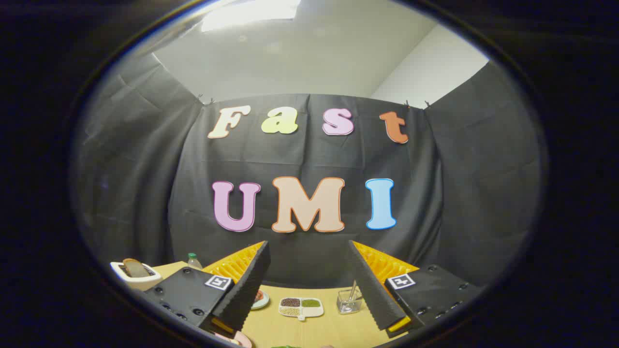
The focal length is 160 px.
Between point (285, 244) and point (300, 107), which is nearer the lens?
point (285, 244)
How far away does point (382, 196) sit from the point where this was shot?
73.0 centimetres
Point (356, 132) is further than point (237, 218) by how much?
11.4 centimetres
How far back from the lens is point (314, 134)?
85.0 centimetres
Tell me how far it is between point (384, 93) and point (237, 218).
203.1 centimetres
Give me the range from the camera to point (384, 93).
148.0 centimetres
Determine the distance from point (356, 132) to point (285, 244).
77.9 centimetres
